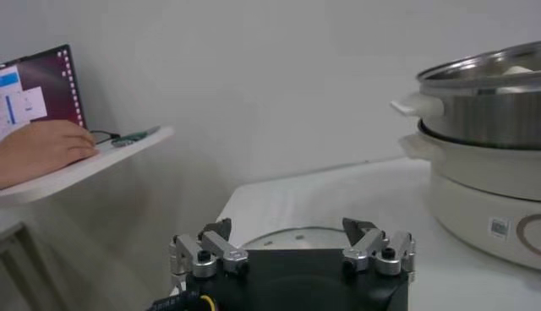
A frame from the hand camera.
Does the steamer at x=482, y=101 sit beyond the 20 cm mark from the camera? Yes
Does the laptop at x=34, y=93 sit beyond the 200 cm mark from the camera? No
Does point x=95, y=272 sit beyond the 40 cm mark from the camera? Yes
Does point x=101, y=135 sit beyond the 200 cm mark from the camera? No
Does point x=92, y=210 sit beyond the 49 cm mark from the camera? Yes
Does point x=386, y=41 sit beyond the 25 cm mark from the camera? Yes
